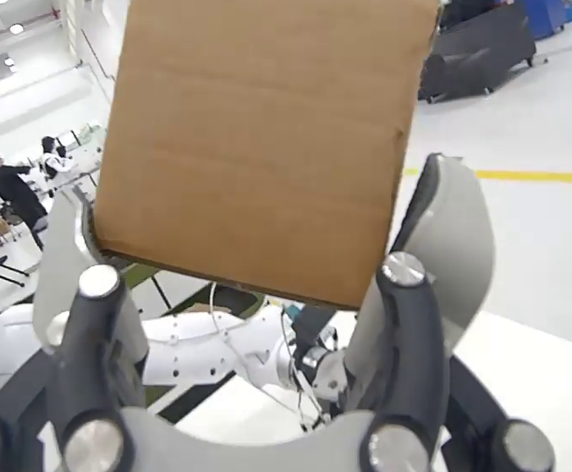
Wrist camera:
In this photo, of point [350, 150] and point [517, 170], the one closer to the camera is point [350, 150].
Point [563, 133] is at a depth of 229 cm.
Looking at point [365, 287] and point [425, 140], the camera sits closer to point [365, 287].
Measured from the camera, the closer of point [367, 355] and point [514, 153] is point [367, 355].
